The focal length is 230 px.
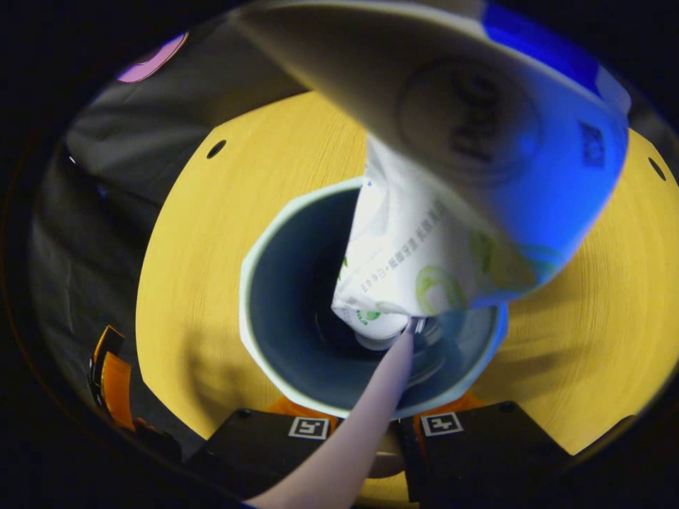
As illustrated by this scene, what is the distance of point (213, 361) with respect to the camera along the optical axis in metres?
0.226

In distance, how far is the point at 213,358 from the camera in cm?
22.6

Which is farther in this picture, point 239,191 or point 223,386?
point 239,191

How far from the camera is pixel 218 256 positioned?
263mm

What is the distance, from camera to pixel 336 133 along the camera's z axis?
0.254 meters

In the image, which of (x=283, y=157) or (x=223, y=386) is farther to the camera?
(x=283, y=157)

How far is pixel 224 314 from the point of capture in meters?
0.234

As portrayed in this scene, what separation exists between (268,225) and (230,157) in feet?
0.727

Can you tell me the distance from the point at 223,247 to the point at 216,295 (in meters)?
0.070

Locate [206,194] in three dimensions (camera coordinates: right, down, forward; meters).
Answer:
(-0.232, -0.117, 0.328)

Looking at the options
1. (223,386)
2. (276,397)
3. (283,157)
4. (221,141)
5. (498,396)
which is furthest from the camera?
(221,141)

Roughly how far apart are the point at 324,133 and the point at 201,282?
0.275 meters

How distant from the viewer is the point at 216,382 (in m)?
0.217

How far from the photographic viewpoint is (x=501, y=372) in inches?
4.70

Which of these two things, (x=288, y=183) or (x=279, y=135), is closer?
(x=288, y=183)

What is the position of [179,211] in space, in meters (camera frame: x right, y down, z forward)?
(-0.319, -0.096, 0.357)

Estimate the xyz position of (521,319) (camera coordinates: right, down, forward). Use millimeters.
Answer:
(139, 57, 126)

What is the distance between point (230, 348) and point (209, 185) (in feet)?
0.975

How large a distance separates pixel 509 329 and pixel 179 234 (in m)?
0.476

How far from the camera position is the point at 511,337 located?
125mm

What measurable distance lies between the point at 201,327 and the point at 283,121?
373 mm

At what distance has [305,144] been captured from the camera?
10.51 inches

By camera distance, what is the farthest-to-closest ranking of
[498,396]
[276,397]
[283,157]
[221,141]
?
[221,141]
[283,157]
[276,397]
[498,396]
